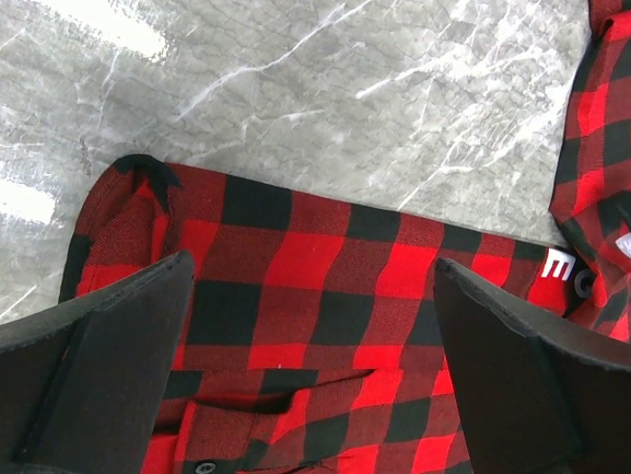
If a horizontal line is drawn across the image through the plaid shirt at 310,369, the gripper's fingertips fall above it.
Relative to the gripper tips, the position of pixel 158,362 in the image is lower.
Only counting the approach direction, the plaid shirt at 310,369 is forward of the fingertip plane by 2 cm.
